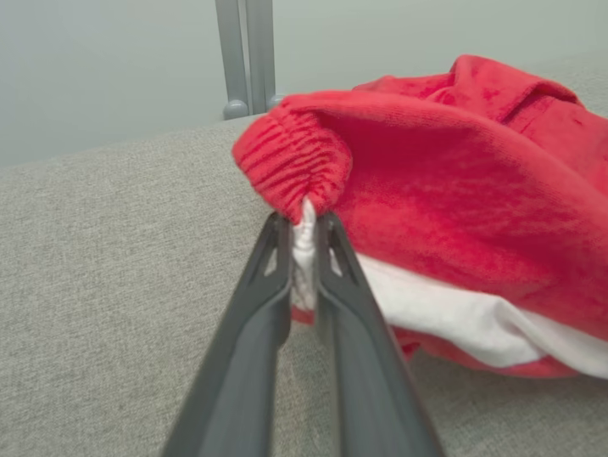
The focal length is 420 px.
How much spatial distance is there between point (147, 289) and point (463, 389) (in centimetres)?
14.4

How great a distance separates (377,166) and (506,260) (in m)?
0.048

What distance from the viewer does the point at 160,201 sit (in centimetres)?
24.8

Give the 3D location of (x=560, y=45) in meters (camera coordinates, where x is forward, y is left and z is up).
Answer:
(0.820, -0.522, 0.371)

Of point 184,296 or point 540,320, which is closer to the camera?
point 540,320

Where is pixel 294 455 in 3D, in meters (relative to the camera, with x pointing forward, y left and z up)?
(0.147, 0.003, -0.078)

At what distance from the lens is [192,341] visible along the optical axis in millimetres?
177

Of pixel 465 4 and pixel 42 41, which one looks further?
pixel 465 4

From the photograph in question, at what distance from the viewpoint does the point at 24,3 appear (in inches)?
17.78

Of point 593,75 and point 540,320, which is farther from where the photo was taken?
point 593,75

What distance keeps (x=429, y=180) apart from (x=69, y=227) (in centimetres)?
20.4

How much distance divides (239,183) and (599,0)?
91.8cm

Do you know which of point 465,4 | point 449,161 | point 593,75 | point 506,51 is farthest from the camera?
point 506,51

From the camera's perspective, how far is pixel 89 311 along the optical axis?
188mm

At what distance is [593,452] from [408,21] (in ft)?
2.162

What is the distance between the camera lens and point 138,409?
15.7 centimetres

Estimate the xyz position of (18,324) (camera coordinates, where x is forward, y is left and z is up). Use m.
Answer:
(0.182, 0.129, -0.044)

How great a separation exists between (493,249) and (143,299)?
150 mm

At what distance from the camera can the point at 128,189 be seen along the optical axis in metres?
0.258

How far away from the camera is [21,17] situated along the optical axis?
45.9cm

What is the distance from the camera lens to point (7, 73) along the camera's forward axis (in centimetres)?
48.9

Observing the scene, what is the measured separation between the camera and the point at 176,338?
17.8cm

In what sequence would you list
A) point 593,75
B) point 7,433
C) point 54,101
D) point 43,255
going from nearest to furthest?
1. point 7,433
2. point 43,255
3. point 593,75
4. point 54,101
